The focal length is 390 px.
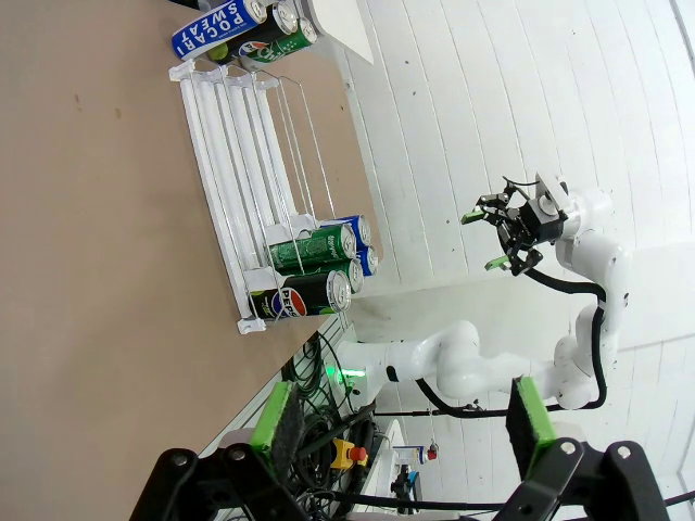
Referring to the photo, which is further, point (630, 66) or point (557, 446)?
point (630, 66)

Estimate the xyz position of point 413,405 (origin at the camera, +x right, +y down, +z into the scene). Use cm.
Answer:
(41.4, 85.9, 227.4)

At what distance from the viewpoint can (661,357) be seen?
1.721 metres

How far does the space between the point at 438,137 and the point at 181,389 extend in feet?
5.902

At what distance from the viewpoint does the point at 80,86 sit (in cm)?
31.7

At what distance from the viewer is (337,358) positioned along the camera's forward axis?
1048 mm

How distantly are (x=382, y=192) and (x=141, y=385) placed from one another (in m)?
1.857

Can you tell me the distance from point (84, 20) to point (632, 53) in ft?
7.272

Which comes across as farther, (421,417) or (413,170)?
(421,417)

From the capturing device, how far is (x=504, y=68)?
1.668 metres

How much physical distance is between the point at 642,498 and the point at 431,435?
251.3cm

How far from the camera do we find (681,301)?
1601 millimetres

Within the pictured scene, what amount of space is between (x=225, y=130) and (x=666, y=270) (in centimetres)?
218.7

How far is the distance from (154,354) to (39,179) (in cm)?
22.0

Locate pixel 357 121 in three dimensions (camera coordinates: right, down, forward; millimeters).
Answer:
(67, -772, 2021)

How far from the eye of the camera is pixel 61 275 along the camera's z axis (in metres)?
0.295

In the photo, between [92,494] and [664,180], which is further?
[664,180]

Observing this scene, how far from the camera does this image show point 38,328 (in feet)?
0.871

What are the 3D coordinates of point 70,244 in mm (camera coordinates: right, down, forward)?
(-259, -19, 307)

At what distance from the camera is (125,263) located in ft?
1.208

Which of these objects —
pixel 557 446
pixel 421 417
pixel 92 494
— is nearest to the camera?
pixel 557 446

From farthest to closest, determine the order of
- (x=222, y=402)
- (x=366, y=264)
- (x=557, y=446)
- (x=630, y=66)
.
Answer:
(x=630, y=66), (x=366, y=264), (x=222, y=402), (x=557, y=446)

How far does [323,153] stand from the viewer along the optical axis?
0.863 meters
